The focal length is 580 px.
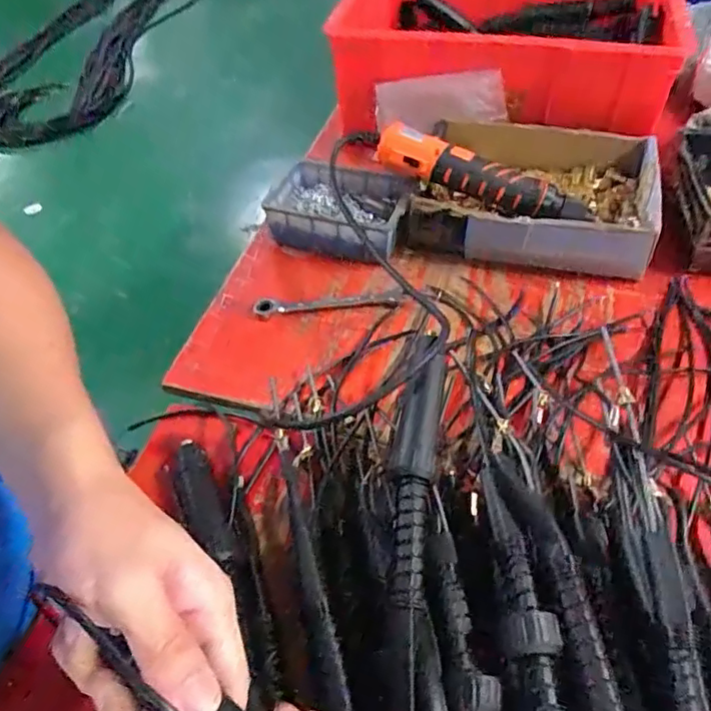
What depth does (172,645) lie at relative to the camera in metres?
0.249

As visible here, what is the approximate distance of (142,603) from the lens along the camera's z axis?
251 millimetres

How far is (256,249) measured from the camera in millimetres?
649

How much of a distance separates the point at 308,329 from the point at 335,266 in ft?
0.329

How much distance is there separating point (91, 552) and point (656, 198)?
59.6 cm

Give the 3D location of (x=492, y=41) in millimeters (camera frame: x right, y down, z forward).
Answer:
(153, -352, 654)

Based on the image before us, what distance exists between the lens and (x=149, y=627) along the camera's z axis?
24.9 cm

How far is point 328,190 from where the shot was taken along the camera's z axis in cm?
66.2

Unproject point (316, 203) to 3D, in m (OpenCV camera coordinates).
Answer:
(-0.043, -0.170, 0.654)

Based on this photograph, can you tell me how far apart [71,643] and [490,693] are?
0.204m

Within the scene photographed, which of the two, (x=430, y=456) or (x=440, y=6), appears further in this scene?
(x=440, y=6)

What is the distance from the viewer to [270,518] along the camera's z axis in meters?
0.446

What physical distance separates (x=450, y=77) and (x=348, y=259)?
253 mm

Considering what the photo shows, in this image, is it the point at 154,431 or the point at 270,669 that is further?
the point at 154,431

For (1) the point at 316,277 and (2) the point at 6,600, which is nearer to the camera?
(2) the point at 6,600

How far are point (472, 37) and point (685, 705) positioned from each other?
637 mm

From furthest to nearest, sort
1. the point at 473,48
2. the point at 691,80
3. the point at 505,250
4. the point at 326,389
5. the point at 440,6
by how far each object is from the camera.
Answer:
the point at 440,6
the point at 691,80
the point at 473,48
the point at 505,250
the point at 326,389

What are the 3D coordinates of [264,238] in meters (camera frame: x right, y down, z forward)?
(-0.101, -0.130, 0.653)

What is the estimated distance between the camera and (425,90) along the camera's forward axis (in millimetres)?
680

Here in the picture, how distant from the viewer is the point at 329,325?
0.567 m

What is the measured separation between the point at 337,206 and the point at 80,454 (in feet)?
1.402

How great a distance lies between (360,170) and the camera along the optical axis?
0.647 m

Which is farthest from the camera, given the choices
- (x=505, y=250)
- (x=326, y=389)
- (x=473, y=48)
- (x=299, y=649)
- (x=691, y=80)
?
(x=691, y=80)
